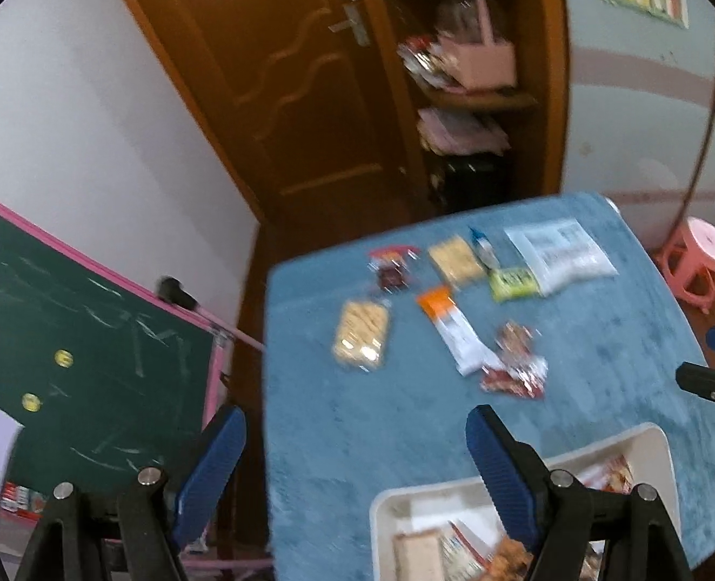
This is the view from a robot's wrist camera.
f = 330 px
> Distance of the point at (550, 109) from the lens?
68.0 centimetres
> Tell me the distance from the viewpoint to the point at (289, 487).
36.5 centimetres
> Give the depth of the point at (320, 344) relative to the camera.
48.2 centimetres
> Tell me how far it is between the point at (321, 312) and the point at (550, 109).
79.0 centimetres
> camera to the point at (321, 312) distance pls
51.8 centimetres
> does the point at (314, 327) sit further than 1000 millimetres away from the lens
no
